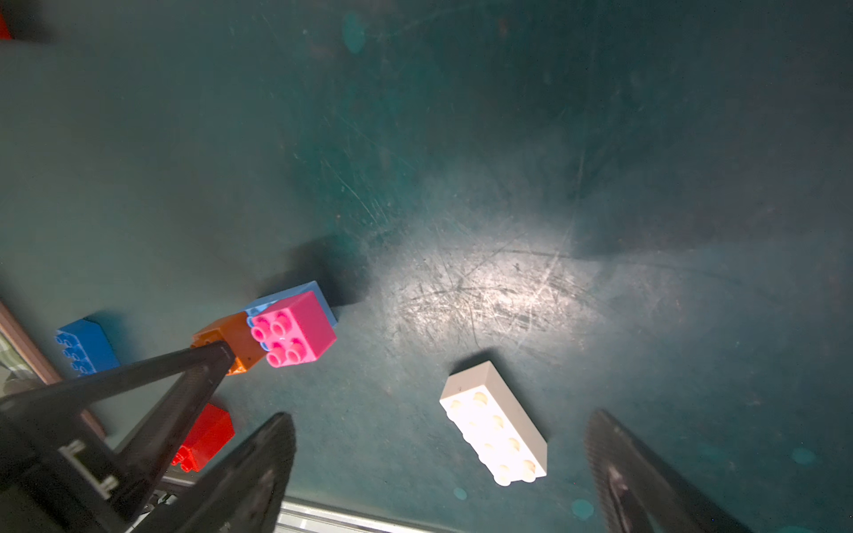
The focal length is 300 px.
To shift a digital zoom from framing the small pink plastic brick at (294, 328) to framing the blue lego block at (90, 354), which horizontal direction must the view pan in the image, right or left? left
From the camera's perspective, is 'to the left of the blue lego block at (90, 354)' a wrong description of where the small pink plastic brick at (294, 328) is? yes
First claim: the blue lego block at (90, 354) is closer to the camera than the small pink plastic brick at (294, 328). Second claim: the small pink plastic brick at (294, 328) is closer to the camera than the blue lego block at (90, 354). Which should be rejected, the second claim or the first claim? the first claim
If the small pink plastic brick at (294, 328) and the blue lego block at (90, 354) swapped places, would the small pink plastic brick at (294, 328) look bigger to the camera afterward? no
